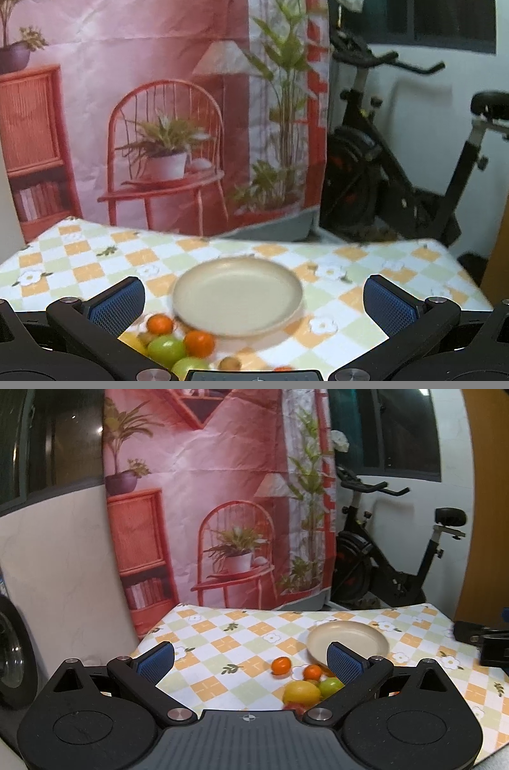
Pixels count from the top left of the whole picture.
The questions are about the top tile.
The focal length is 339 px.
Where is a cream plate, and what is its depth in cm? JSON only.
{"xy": [237, 297], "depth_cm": 51.0}
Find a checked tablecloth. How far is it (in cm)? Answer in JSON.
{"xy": [359, 263], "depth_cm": 59.9}
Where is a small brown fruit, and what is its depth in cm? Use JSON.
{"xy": [231, 362], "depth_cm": 36.2}
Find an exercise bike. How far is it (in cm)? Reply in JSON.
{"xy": [396, 164], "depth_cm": 130.1}
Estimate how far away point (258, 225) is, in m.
1.415
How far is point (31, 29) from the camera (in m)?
0.718
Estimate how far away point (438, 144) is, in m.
1.362
